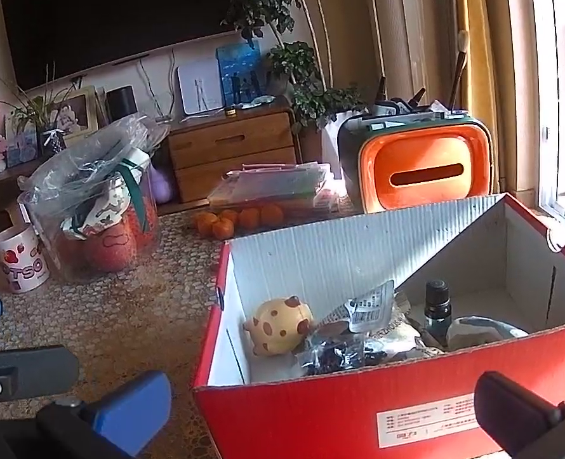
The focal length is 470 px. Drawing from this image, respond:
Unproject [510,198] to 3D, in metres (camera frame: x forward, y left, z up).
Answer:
(0.413, -0.215, 0.032)

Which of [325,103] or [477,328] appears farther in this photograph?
[325,103]

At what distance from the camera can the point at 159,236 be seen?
31.19 inches

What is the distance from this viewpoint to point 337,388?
244mm

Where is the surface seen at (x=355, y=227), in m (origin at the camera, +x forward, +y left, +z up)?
(0.440, -0.068, 0.002)

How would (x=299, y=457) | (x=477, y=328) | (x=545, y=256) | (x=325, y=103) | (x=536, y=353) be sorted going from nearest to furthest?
(x=536, y=353)
(x=299, y=457)
(x=477, y=328)
(x=545, y=256)
(x=325, y=103)

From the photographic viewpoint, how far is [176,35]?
6.487ft

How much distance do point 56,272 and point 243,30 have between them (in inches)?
56.99

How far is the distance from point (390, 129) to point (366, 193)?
88 mm

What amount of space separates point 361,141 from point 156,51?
174.8cm

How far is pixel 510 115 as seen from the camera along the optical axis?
1.604m

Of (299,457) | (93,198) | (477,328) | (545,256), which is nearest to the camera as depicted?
(299,457)

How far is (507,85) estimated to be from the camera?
156.8cm

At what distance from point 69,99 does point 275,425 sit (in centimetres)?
225.6

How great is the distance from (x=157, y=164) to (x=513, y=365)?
1891 mm

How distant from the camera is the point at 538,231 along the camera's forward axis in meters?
0.360

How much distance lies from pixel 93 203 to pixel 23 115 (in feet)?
5.967

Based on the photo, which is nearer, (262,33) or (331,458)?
(331,458)

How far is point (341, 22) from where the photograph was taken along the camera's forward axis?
1.908m

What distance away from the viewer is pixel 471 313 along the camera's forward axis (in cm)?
43.6

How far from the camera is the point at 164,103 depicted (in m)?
2.190

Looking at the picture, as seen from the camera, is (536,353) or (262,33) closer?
(536,353)

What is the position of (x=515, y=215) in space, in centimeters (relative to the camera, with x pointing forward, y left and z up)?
(40.4, -21.6, 1.6)
